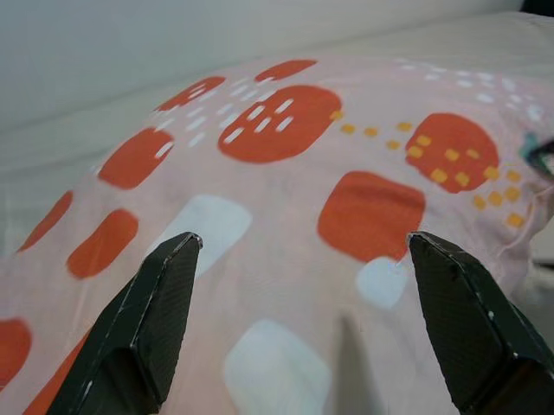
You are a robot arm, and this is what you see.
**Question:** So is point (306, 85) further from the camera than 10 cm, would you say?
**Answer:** yes

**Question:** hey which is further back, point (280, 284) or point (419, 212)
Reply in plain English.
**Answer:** Given point (280, 284) and point (419, 212), the farther one from the lens is point (419, 212).

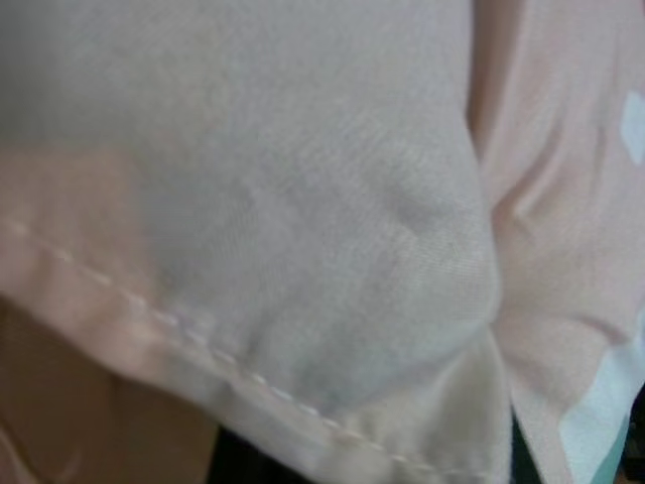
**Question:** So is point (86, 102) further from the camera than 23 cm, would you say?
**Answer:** no

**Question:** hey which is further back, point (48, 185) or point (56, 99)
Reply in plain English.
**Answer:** Given point (48, 185) and point (56, 99), the farther one from the lens is point (56, 99).

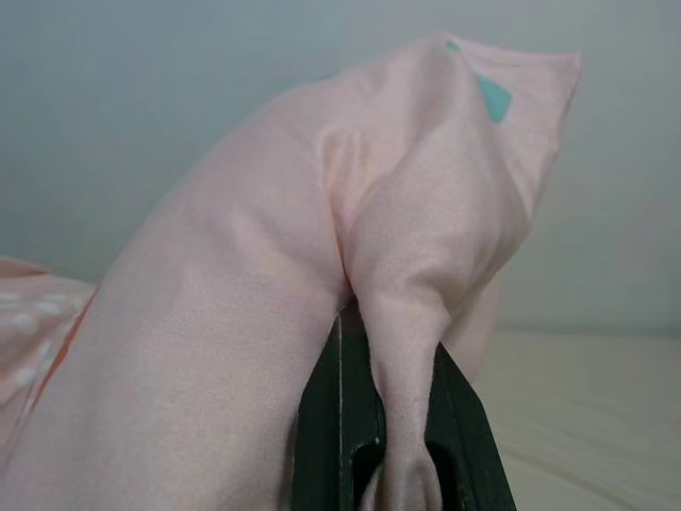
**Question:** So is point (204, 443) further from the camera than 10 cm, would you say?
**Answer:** no

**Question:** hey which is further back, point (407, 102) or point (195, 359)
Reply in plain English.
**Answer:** Given point (407, 102) and point (195, 359), the farther one from the lens is point (407, 102).

